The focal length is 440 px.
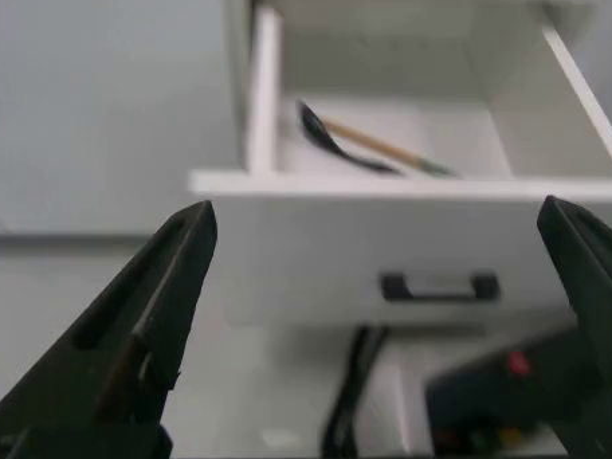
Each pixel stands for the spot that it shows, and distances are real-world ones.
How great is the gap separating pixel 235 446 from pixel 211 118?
0.488 meters

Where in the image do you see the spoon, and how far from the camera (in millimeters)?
(324, 137), 531 millimeters

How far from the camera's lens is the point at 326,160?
1.716 feet

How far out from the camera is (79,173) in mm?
649

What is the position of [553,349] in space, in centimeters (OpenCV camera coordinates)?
(31.4, 15.3, 52.4)

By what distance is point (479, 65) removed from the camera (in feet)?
2.014

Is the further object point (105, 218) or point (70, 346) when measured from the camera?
point (105, 218)

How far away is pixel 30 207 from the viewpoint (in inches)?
27.93

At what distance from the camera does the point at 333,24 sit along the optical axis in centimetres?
64.7

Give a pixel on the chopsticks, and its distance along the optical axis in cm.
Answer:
(393, 152), 53.3 cm

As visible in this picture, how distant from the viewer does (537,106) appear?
478mm

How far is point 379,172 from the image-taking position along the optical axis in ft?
1.689

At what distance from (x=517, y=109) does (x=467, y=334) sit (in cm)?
28.9

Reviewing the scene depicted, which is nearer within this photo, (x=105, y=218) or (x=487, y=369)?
(x=487, y=369)

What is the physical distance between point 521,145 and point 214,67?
374 millimetres

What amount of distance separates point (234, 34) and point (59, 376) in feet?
1.498

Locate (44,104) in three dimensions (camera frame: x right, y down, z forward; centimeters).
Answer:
(-30.7, -14.8, 54.3)

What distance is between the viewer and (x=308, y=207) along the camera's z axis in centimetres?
27.0

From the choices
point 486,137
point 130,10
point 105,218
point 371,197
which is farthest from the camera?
point 105,218
